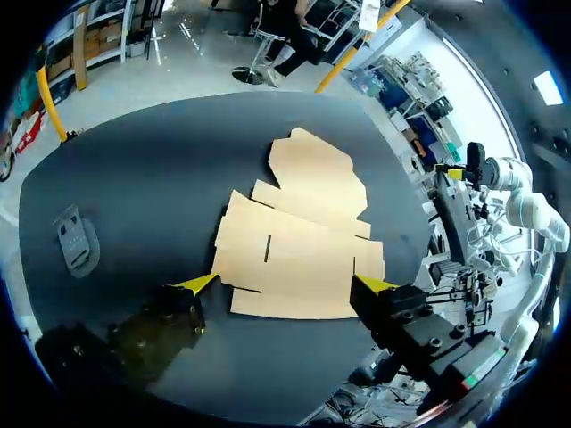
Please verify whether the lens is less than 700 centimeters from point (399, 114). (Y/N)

Y

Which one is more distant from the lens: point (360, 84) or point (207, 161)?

point (360, 84)

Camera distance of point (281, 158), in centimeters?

36 centimeters

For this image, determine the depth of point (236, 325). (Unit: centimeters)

22 centimeters

